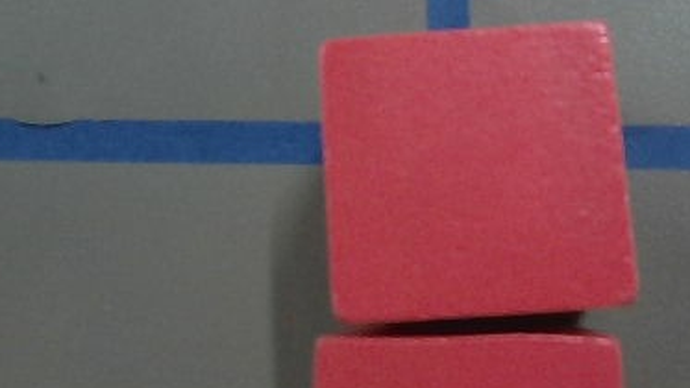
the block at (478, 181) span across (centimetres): 5.1
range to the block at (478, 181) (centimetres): 14.7
